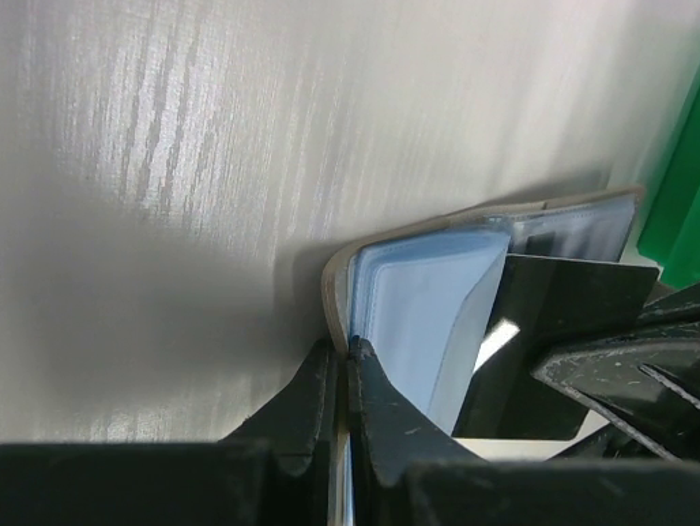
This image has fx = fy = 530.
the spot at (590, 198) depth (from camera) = 19 cm
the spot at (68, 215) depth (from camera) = 9 cm
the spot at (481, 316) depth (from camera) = 17 cm
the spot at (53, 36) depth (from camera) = 8 cm
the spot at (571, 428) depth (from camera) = 21 cm
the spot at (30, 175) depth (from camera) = 8 cm
